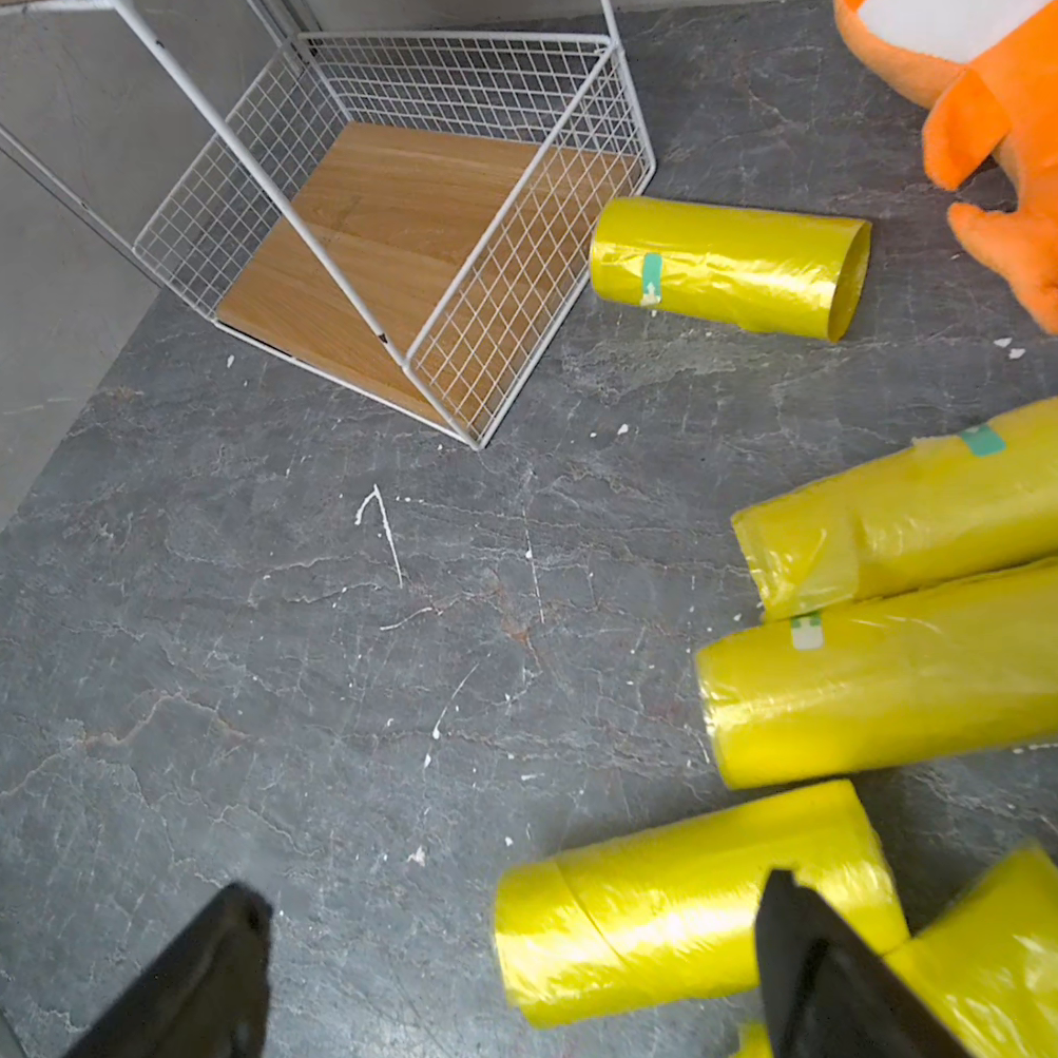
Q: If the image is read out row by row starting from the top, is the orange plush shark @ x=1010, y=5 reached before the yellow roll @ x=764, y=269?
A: Yes.
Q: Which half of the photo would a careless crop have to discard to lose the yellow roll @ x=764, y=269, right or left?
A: Right.
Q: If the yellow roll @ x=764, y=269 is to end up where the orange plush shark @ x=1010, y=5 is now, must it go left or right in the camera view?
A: Right.
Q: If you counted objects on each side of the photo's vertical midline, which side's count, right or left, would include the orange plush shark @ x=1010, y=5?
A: Right.
